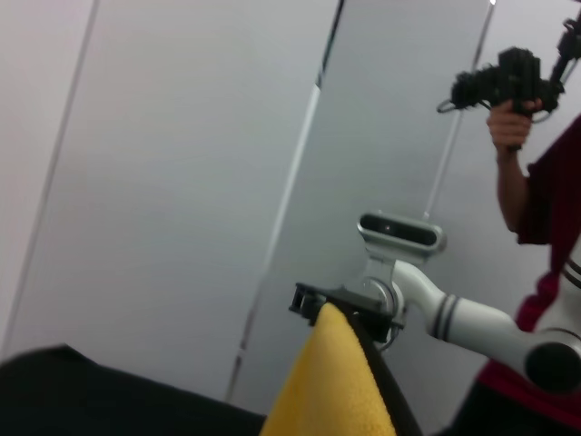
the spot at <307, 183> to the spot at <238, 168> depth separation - 15 centimeters
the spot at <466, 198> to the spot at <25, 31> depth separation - 42 centimeters
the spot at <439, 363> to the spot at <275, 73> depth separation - 18 centimeters
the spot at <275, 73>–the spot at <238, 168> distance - 17 centimeters
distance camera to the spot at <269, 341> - 103 centimeters
